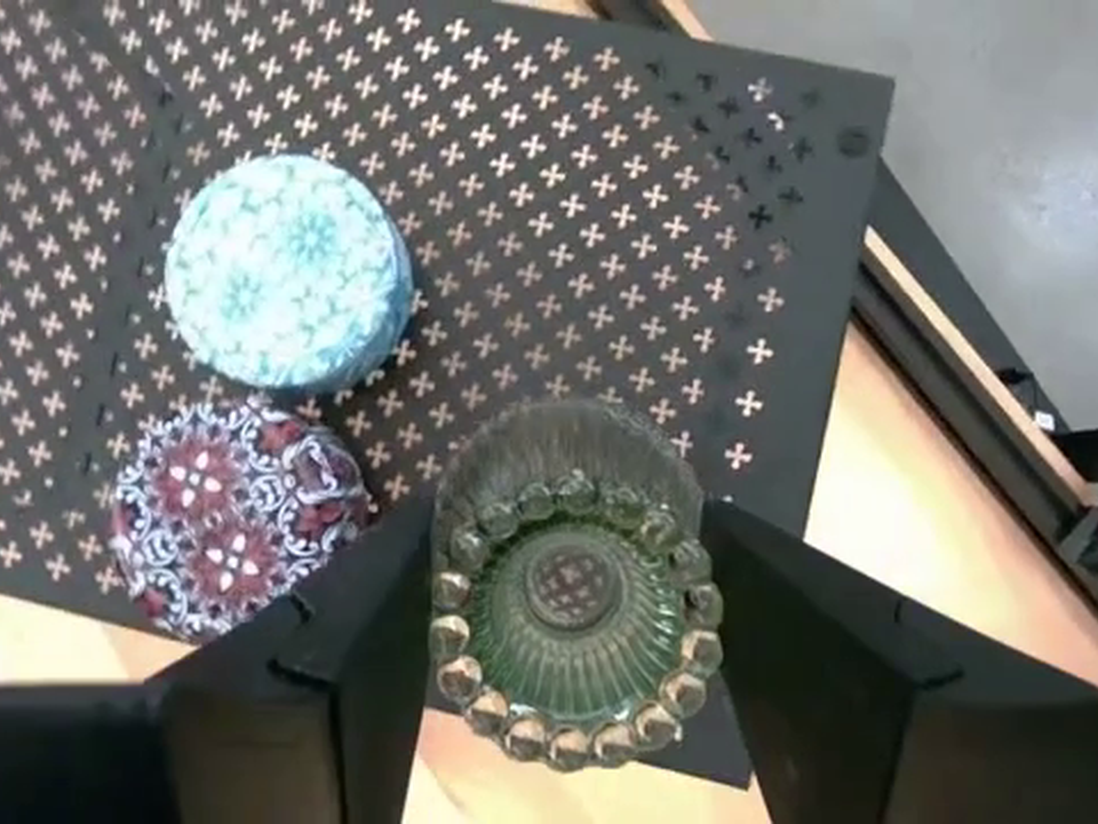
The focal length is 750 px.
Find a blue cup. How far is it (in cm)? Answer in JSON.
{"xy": [287, 266], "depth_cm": 19.4}
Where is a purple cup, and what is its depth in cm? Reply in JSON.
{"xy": [225, 520], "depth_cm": 18.5}
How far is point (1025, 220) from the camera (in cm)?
118.9
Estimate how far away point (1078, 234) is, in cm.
118.3
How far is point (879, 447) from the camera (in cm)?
35.0
